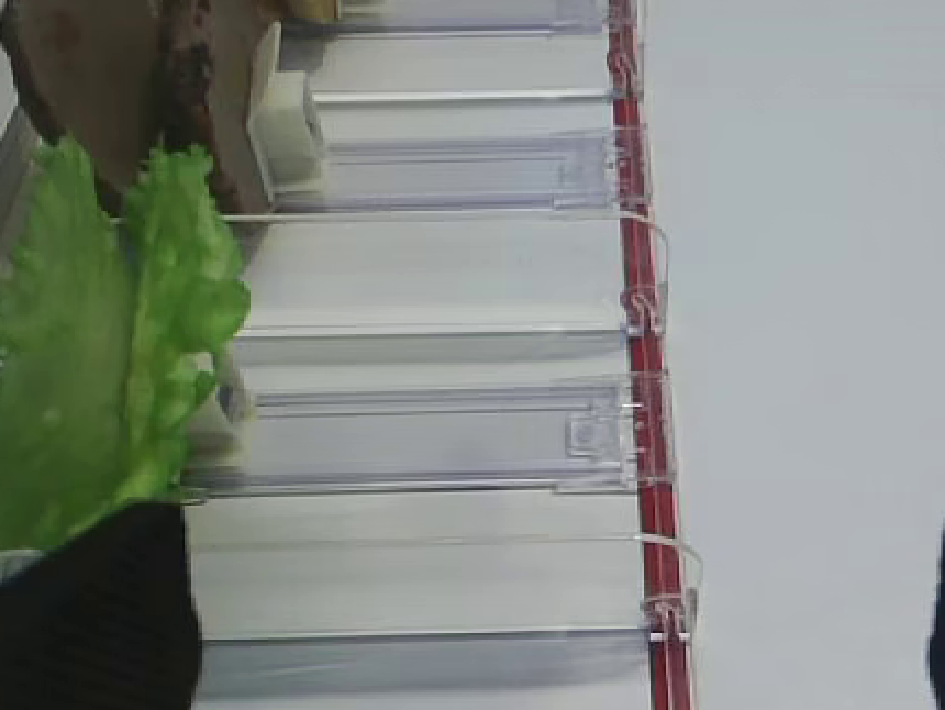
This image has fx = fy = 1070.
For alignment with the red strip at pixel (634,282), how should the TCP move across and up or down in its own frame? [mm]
right by 23 mm; down by 51 mm

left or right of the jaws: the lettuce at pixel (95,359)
left

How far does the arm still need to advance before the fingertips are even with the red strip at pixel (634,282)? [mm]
246 mm

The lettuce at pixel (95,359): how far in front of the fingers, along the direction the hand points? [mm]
103 mm

